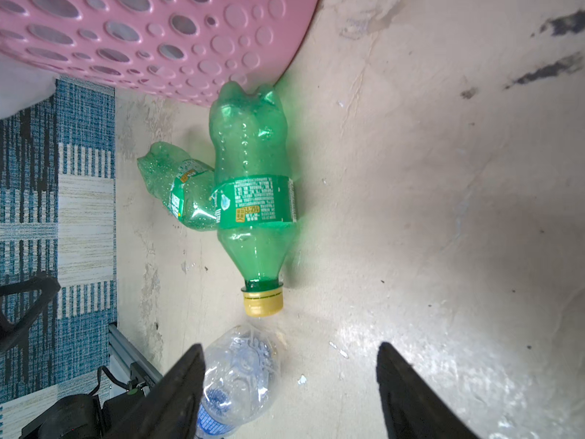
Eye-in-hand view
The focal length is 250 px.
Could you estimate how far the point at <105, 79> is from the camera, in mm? 174 mm.
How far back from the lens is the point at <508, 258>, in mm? 120 mm.
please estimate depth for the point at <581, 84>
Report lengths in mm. 104 mm.
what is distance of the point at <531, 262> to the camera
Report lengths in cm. 11.5 cm.
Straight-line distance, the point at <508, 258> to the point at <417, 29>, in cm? 12.9 cm.
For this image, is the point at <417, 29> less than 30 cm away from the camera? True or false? True.
